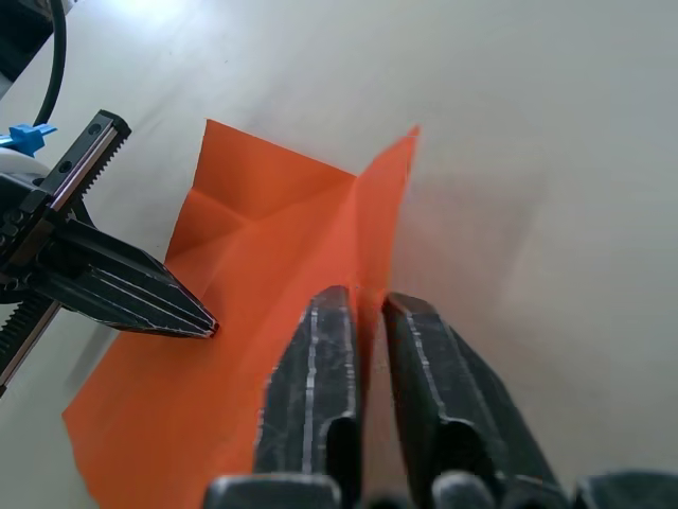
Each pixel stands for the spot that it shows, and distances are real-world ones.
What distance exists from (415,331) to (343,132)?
117 mm

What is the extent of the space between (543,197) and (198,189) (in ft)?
0.466

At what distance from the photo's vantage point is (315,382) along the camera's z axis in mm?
63

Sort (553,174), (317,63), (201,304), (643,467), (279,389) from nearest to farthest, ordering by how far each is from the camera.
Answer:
(279,389) → (643,467) → (553,174) → (201,304) → (317,63)

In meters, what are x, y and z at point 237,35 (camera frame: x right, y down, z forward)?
(-0.067, -0.142, 0.269)

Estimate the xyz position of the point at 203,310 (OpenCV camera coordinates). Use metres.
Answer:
(-0.051, 0.022, 0.155)

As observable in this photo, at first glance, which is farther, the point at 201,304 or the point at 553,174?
the point at 201,304

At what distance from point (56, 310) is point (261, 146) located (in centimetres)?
10.9

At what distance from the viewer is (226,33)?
0.923ft

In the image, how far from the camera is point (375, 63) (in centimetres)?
18.1

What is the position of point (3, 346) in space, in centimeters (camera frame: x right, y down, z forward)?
(-13.2, 3.7, 16.0)

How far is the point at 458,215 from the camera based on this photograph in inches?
5.12

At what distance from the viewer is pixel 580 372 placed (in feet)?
0.314

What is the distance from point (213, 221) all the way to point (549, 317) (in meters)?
0.137

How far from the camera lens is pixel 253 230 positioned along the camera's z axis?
0.562 feet

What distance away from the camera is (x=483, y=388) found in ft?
0.213

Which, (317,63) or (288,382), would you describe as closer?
(288,382)

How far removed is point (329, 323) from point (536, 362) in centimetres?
5.8

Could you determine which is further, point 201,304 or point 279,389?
point 201,304

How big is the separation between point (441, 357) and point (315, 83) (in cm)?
16.5

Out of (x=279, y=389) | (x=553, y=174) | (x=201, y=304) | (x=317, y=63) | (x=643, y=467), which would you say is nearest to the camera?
(x=279, y=389)

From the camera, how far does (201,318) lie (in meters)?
0.154

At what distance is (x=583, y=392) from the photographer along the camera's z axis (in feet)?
0.307
